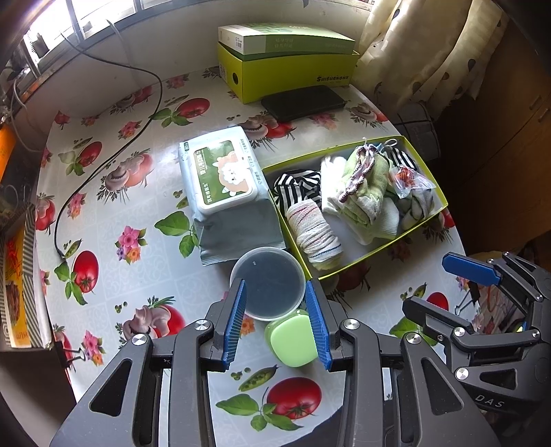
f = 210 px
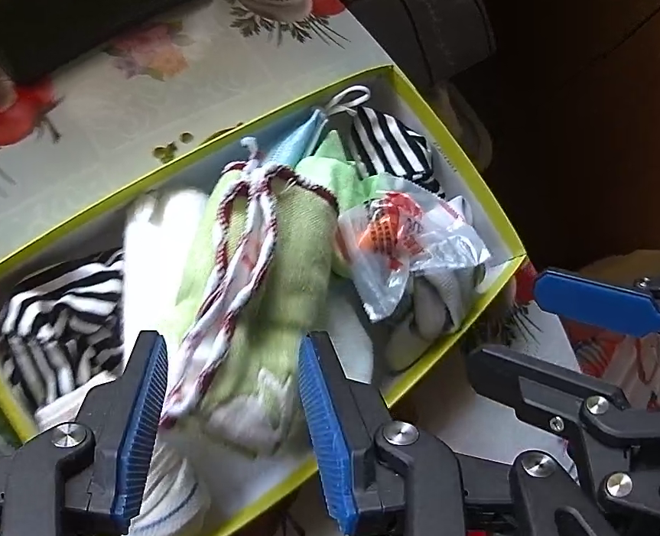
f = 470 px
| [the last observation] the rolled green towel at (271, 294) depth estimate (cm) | 17.2 |
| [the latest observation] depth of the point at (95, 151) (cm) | 22.6 |
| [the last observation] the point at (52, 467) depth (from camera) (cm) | 6.5 |
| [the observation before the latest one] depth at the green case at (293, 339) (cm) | 17.4 |
